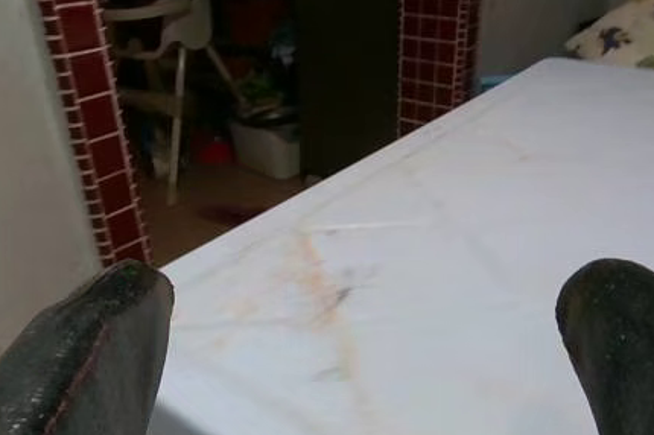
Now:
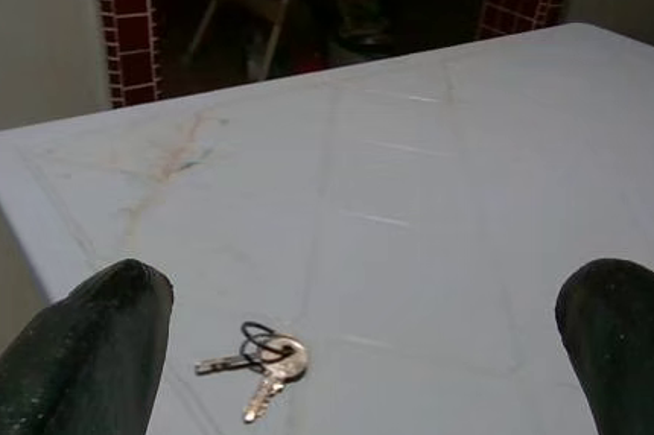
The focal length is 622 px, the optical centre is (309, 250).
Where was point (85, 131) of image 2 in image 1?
[193, 282]
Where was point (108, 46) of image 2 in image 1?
[83, 175]
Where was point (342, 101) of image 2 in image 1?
[424, 180]
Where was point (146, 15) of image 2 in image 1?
[118, 134]
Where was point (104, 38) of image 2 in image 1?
[77, 168]
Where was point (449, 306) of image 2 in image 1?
out of view
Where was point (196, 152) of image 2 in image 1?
[338, 275]
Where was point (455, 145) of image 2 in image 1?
[572, 200]
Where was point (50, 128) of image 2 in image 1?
hidden
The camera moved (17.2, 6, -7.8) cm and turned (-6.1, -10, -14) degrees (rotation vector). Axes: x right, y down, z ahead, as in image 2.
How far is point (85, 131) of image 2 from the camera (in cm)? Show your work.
In image 1: (193, 282)
Lens distortion: small
Corrected for the turn = (193, 282) rotated by (6.1, 10, 14) degrees = (306, 201)
Shift in x = 306 - 85 = 221 px
Pixels from centre = 306 - 309 = -3 px
Depth = (focal length × move right - pixels from centre × move ahead) / shift = (622 × 17.2 - (-3) × (-7.8)) / 221 = (10698.4 - 23.4) / 221 = 10675 / 221 = 48.3 cm
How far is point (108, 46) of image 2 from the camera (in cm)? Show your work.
In image 1: (83, 175)
Lens distortion: small
Corrected for the turn = (83, 175) rotated by (6.1, 10, 14) degrees = (227, 73)
Shift in x = 227 - 108 = 119 px
Pixels from centre = 227 - 309 = -82 px
Depth = (focal length × move right - pixels from centre × move ahead) / shift = (622 × 17.2 - (-82) × (-7.8)) / 119 = (10698.4 - 639.6) / 119 = 10058.8 / 119 = 84.5 cm
